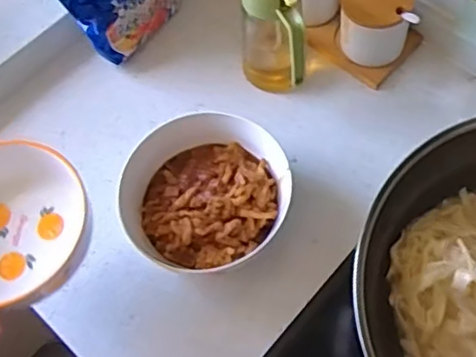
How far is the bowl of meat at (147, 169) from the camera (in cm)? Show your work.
Opposite edges: (116, 195), (292, 195)
Real size ≈ 18.9 cm
Size in pixels = 292 - 116 = 176 px
Focal length ≈ 610 px
Depth = focal length · real size / size in pixels = 610 · 18.9 / 176 = 65.5 cm
